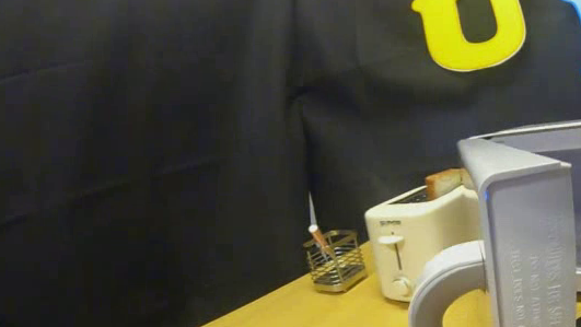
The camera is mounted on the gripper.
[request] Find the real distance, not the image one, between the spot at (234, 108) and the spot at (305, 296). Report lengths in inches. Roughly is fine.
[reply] 26 inches
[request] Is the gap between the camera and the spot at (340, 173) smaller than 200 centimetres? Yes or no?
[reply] yes
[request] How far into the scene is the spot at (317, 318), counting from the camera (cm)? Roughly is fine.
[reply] The spot at (317, 318) sits about 51 centimetres away.
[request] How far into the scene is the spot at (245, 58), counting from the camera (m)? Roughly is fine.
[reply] I'd estimate 1.09 metres.
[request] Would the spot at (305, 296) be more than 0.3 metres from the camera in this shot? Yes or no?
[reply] yes
